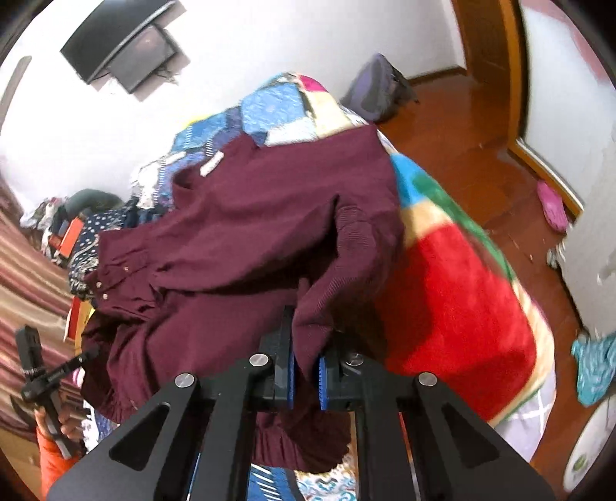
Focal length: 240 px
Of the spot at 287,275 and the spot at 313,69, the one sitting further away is the spot at 313,69.
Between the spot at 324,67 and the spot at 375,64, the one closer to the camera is the spot at 375,64.
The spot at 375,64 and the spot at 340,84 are 349mm apart.
